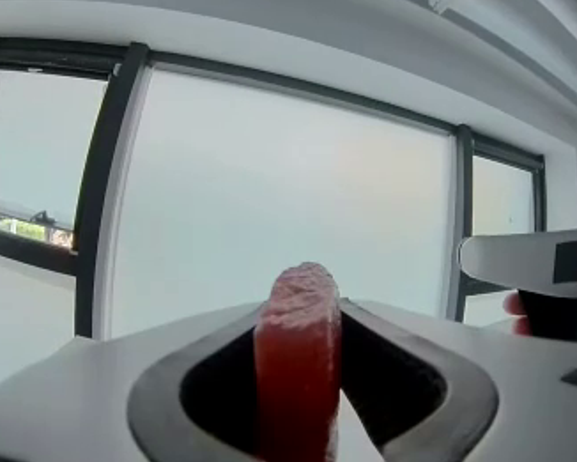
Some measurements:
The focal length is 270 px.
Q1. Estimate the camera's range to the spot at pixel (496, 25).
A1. 63.7 cm

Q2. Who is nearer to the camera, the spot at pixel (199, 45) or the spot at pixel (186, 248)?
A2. the spot at pixel (199, 45)

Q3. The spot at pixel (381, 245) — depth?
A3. 121.9 cm

